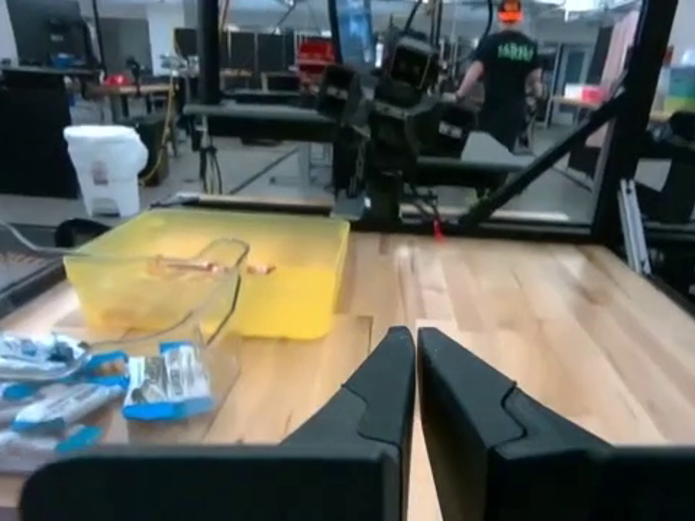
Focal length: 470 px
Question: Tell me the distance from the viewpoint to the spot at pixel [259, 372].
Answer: About 39.8 centimetres.

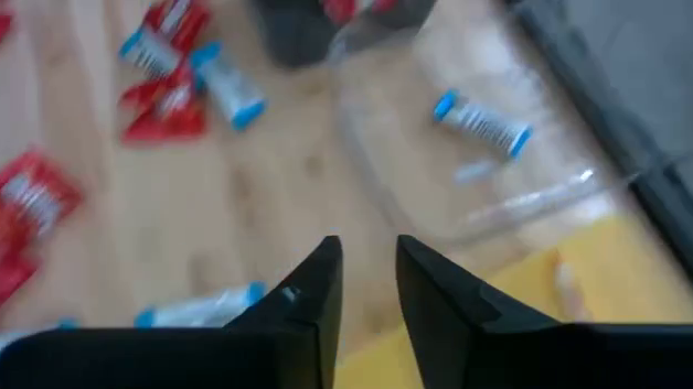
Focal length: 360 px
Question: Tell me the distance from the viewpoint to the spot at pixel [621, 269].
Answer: About 32.4 centimetres.

